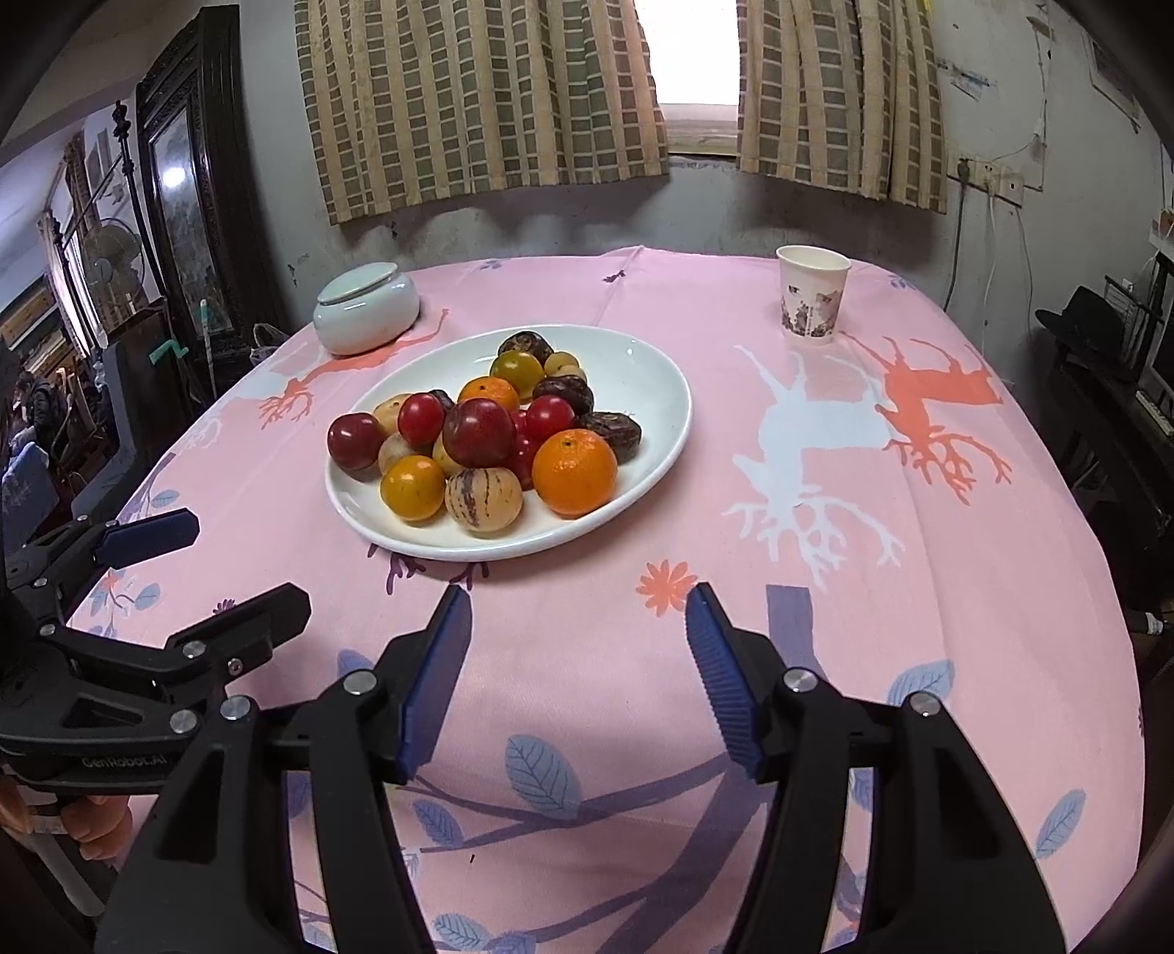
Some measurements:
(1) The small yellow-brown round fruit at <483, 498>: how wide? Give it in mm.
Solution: 41 mm.
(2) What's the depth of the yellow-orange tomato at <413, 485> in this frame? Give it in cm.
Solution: 24.5 cm.
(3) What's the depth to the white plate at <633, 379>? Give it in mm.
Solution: 345 mm.
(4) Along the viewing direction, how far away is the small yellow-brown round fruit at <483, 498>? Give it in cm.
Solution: 22.5 cm.
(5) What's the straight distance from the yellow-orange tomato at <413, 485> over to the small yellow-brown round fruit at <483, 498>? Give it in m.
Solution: 0.051 m.
